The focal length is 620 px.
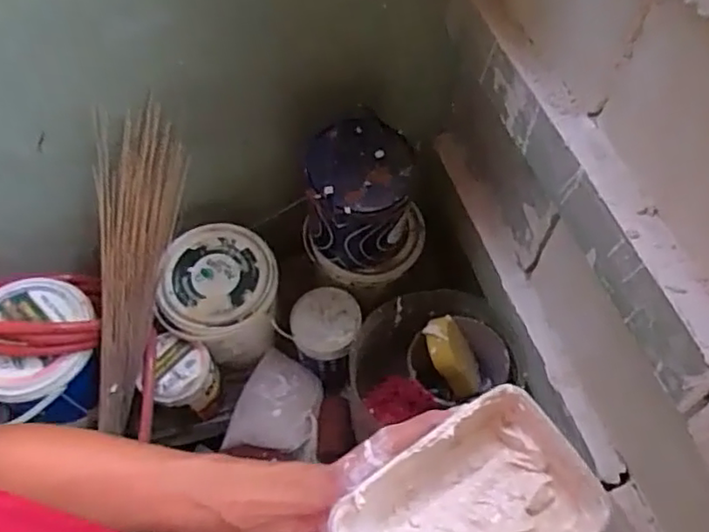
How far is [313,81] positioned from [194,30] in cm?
17.5

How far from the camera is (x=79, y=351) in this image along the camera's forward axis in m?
0.860

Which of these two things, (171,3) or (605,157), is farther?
(171,3)

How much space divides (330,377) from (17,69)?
0.589 meters

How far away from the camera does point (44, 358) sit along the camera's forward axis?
852 millimetres

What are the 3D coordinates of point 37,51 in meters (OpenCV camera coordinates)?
(-0.354, -0.240, 0.708)

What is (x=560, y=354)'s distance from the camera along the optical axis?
2.587 ft

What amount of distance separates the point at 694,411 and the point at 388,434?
28.0cm

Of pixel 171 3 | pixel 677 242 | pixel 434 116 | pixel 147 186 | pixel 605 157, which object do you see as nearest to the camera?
pixel 677 242

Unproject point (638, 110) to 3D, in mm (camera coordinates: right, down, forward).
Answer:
(269, -147, 579)

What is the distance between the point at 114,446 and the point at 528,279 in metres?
0.583

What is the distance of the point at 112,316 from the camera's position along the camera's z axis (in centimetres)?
84.1

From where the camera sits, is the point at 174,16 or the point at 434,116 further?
the point at 434,116

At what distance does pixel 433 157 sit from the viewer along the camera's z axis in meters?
0.872

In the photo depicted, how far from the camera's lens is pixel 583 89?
640 millimetres

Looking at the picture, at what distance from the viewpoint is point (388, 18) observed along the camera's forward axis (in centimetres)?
83.2

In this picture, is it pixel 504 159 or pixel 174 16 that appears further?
pixel 504 159

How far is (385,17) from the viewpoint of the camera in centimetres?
83.0

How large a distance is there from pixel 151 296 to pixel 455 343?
0.419 metres

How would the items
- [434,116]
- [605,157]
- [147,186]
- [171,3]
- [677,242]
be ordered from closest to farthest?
1. [677,242]
2. [605,157]
3. [171,3]
4. [147,186]
5. [434,116]

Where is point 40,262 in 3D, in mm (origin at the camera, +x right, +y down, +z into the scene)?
(-463, -4, 936)

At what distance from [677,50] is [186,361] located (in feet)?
2.361

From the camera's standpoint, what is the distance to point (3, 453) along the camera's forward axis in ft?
1.350
